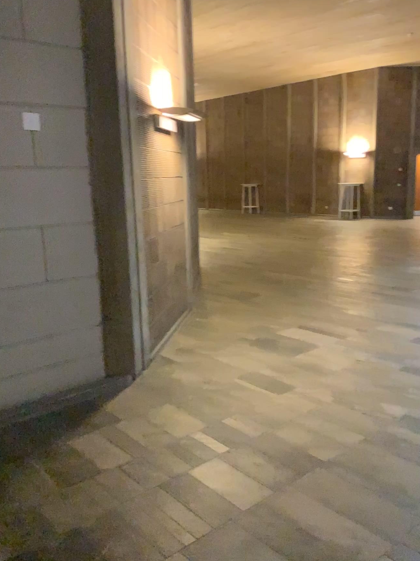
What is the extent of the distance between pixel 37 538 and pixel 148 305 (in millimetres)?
2373

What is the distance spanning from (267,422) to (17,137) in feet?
8.12

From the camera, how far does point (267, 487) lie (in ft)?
8.67

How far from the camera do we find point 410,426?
3.19 meters

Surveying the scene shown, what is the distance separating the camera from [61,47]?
3.52 metres

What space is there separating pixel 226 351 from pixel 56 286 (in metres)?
1.65

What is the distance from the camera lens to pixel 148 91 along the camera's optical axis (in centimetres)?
461

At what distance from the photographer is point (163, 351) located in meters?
4.68

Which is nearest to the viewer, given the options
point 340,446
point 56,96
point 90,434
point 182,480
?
point 182,480

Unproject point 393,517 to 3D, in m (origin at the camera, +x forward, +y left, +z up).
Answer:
(2.39, -0.85, -1.09)

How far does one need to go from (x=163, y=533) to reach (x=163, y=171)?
323cm

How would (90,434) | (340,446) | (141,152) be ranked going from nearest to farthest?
(340,446), (90,434), (141,152)

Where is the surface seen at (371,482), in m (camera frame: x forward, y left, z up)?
(2.65, -0.83, -1.04)

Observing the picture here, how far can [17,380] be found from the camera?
3.66m

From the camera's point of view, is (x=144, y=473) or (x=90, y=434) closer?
(x=144, y=473)

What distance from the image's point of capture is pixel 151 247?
4.54 metres

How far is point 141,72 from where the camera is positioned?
4.55 meters

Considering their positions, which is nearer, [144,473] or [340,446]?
[144,473]

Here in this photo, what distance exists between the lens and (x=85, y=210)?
3.83 m

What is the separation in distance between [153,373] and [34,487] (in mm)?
1603

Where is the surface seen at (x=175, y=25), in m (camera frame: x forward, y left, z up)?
(4.64, 0.31, 2.30)

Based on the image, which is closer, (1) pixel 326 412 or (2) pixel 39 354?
(1) pixel 326 412

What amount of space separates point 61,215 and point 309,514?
253cm
